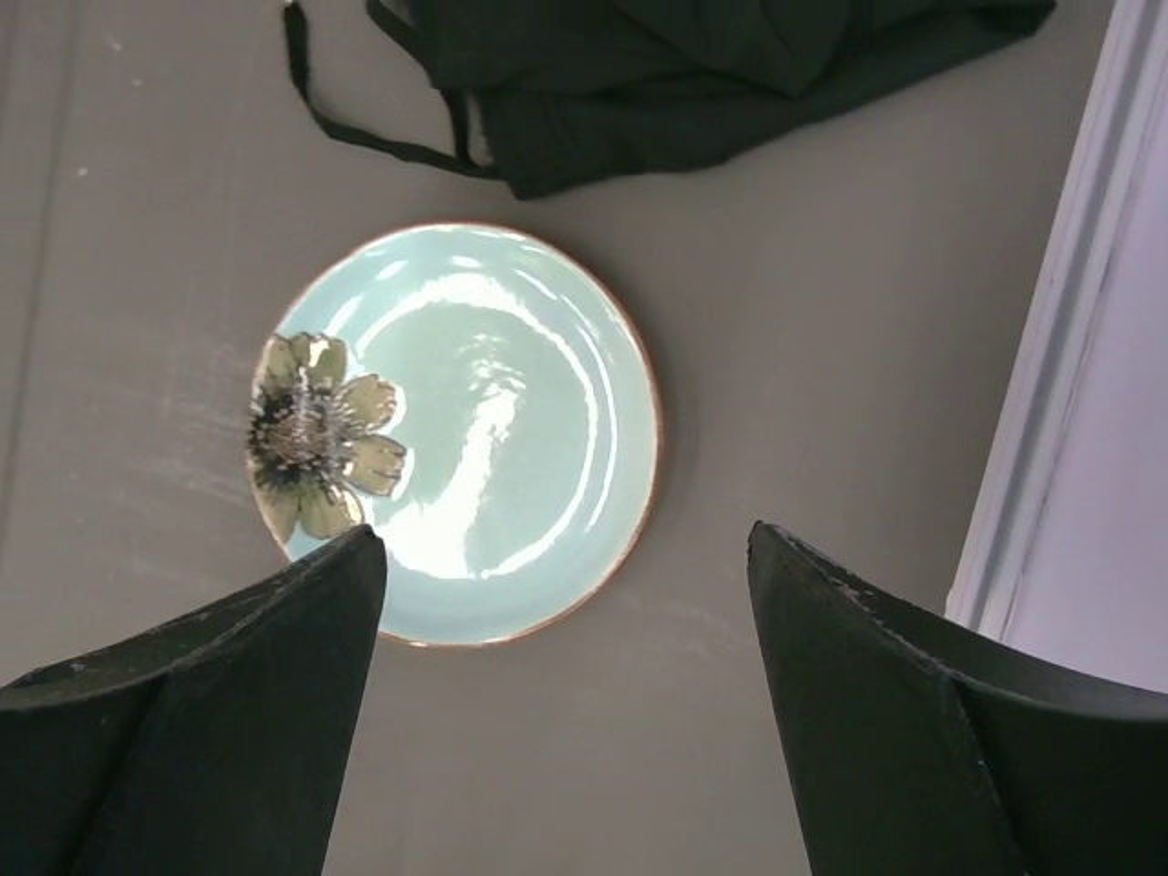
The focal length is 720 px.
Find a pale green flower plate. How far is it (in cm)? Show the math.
Position in the image: (457, 393)
Opposite edges: (298, 301), (621, 561)
Apparent size = √((621 − 298)² + (561 − 301)²) = 415 px
Actual size ≈ 19.4 cm
Depth = focal length × actual size / apparent size = 720 × 19.4 / 415 = 33.7 cm
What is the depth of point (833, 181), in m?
0.331
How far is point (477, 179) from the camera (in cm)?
34.6
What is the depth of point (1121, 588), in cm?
32.9
